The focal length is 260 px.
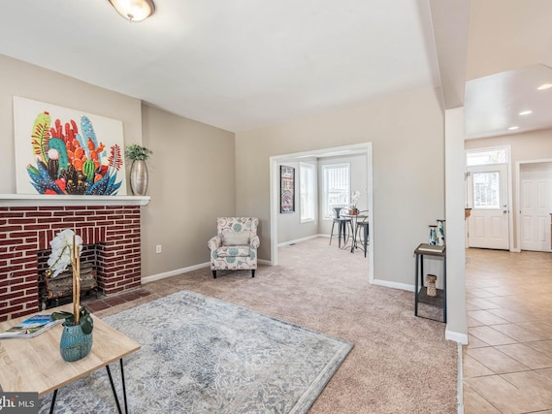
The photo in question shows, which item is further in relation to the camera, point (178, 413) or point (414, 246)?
point (414, 246)

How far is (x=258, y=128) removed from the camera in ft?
15.9

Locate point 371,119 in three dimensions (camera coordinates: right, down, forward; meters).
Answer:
(1.35, -1.24, 3.59)

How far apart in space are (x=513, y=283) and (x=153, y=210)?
5.27m

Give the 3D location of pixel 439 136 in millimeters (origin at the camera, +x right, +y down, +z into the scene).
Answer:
(2005, -867, 3077)

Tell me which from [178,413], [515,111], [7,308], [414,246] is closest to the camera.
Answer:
[178,413]

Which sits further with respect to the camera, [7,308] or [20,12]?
[7,308]

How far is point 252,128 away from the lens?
192 inches

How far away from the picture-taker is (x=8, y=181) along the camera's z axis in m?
2.54

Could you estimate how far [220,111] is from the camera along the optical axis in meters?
3.92

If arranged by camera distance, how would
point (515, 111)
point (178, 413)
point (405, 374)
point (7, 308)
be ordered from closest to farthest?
point (178, 413), point (405, 374), point (7, 308), point (515, 111)

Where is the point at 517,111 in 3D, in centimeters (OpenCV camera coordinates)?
(397, -157, 411)

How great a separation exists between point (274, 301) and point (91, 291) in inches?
93.4

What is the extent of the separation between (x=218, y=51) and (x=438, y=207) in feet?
9.87

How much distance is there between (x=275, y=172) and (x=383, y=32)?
2895mm

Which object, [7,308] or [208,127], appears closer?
[7,308]

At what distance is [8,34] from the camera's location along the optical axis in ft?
7.16

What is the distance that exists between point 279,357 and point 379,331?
3.22 ft

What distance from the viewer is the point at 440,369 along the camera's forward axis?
175 centimetres

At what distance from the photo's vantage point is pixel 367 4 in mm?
1793

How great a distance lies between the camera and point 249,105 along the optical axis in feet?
12.1

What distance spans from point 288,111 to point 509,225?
215 inches

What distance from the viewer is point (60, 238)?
1462 mm
